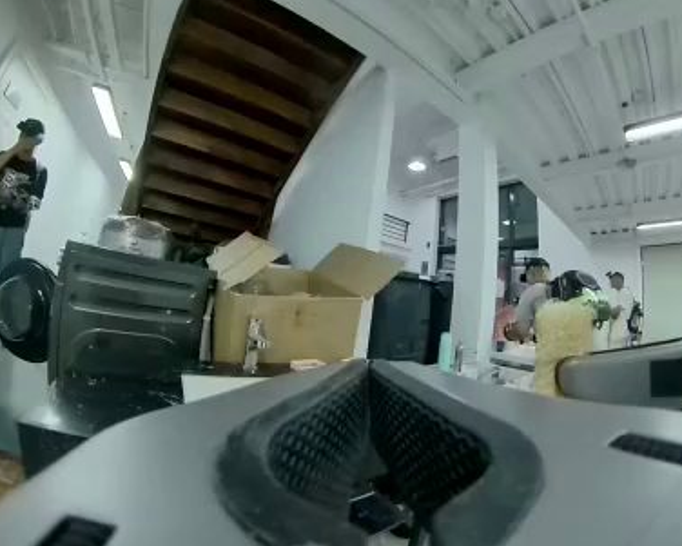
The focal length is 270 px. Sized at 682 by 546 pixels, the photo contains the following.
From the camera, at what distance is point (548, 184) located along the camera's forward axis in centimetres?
283.5

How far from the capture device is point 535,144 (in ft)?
7.622

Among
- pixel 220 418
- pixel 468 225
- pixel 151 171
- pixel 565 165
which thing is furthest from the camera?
pixel 565 165

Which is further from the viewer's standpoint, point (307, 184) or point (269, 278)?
point (307, 184)

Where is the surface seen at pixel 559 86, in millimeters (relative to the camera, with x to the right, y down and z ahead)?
(1717, -1415, 1452)

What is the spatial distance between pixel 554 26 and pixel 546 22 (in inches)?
2.88

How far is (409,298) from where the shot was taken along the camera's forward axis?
1.726 metres

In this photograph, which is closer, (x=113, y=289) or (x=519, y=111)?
(x=113, y=289)

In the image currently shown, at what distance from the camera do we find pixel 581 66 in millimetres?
1230

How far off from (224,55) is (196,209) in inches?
60.19

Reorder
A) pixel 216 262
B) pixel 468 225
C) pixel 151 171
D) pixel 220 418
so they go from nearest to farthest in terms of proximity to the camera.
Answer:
pixel 220 418 → pixel 216 262 → pixel 468 225 → pixel 151 171

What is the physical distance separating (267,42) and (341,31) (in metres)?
0.551

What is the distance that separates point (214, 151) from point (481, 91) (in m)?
2.285

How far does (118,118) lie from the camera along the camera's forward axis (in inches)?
96.10

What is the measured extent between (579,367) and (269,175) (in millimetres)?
2544

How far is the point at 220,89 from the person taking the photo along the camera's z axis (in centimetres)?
158.5

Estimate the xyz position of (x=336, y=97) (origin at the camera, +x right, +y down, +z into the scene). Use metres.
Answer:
(-0.050, -1.309, 1.787)

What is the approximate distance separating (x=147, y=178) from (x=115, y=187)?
1.934m

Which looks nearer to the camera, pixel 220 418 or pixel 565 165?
pixel 220 418

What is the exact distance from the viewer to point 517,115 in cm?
197.2

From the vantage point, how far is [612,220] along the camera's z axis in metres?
3.447

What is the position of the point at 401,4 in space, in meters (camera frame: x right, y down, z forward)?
(0.351, -1.628, 1.169)

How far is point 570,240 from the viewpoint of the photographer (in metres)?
4.361
